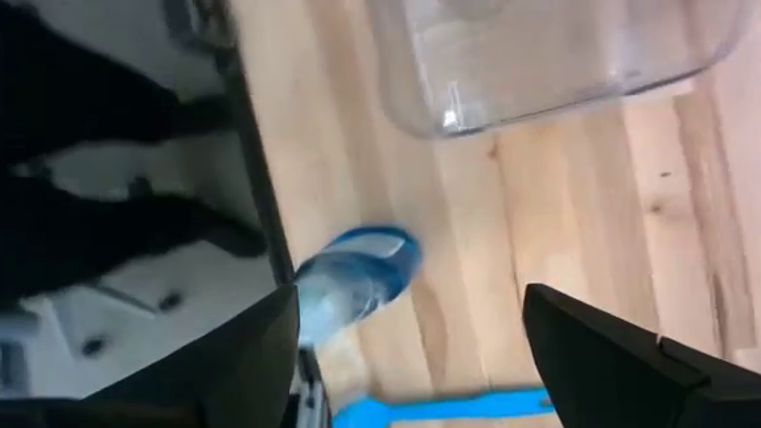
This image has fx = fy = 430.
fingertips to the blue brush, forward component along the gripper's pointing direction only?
18.8 centimeters
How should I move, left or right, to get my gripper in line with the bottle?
left
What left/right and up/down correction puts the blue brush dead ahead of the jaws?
left by 2.7 centimeters, down by 22.0 centimeters
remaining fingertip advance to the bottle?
14.2 centimeters
